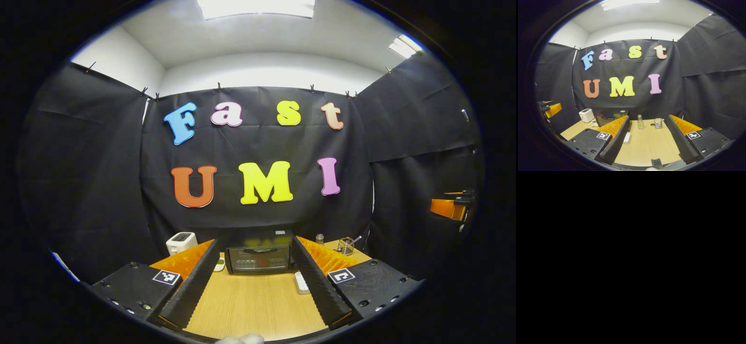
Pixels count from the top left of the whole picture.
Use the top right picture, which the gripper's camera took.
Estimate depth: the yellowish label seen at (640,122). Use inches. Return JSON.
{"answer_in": 26.1}
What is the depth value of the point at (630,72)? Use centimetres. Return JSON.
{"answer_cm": 105.7}
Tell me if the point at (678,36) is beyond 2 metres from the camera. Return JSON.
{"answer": false}
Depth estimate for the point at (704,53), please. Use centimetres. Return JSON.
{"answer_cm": 44.8}
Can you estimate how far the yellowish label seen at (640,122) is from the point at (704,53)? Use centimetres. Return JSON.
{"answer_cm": 106.5}
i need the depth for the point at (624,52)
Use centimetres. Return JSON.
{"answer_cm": 107.1}
